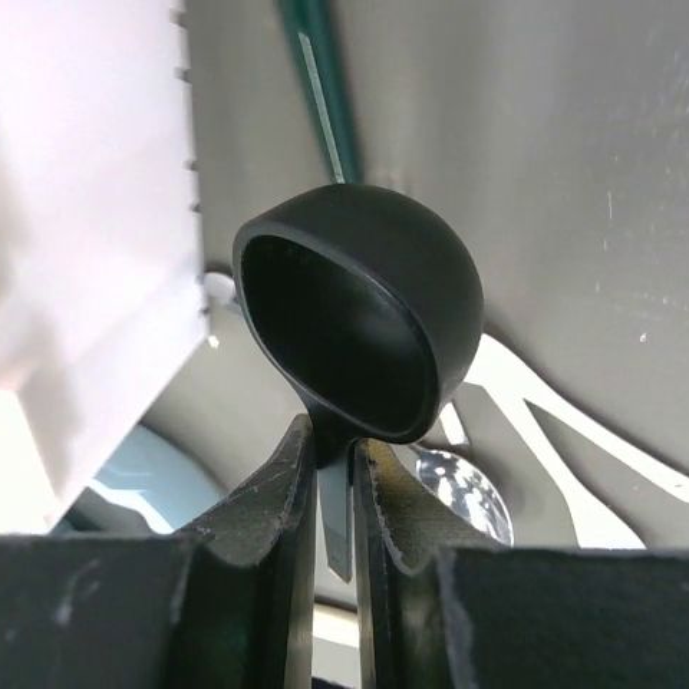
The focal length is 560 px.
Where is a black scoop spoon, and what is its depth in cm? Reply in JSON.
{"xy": [339, 257], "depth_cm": 9.2}
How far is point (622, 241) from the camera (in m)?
0.169
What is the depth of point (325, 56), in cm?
16.0
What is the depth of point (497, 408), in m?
0.220
